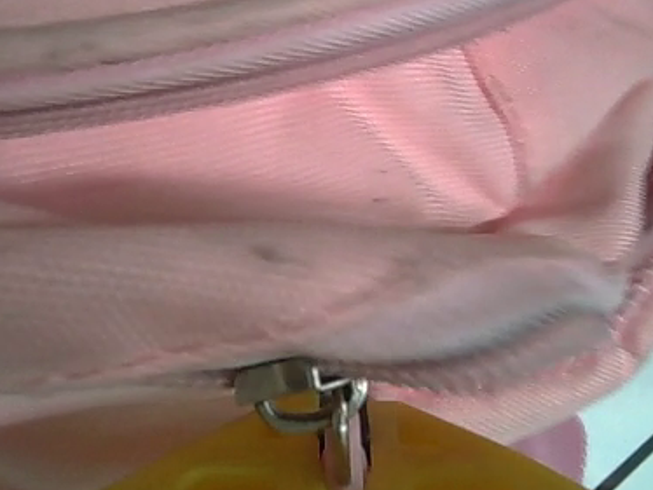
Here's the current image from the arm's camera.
distance from camera to the surface at x=329, y=304: 85 millimetres.
true distance the surface at x=77, y=295 to the surface at x=124, y=365: 10 millimetres.
sensor-to-surface at x=77, y=295 distance: 83 millimetres.
